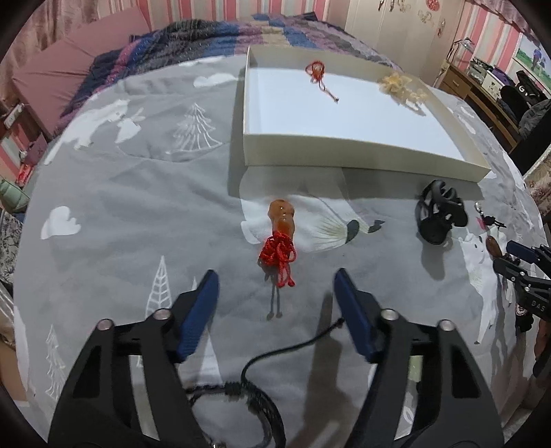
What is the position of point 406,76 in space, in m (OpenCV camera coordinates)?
(0.249, -0.271, 0.276)

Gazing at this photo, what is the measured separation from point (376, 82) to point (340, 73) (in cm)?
7.2

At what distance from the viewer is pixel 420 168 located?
0.18 metres

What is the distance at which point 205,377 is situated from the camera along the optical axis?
0.10m

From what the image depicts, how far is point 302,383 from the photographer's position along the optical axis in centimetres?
10.0

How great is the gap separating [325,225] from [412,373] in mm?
134

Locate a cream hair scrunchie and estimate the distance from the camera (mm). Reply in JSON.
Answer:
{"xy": [399, 86], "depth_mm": 258}

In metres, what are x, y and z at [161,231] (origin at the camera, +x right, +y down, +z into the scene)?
(-0.082, 0.008, 0.138)

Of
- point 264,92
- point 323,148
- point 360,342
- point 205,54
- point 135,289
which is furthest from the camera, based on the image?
point 205,54

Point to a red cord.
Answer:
[278, 250]

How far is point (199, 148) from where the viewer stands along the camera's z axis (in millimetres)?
178

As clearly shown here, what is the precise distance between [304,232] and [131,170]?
0.538 ft

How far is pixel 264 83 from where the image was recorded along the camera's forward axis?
0.792 ft

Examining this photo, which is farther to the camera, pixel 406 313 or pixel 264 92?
pixel 264 92

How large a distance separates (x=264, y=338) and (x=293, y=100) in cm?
24.1

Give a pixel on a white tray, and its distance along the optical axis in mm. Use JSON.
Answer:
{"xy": [362, 153], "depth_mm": 160}

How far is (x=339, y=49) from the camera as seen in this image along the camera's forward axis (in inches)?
37.03

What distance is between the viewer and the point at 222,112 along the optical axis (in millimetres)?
205

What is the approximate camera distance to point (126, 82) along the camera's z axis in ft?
0.83

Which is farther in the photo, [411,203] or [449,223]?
[411,203]

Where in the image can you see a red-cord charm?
(319, 74)
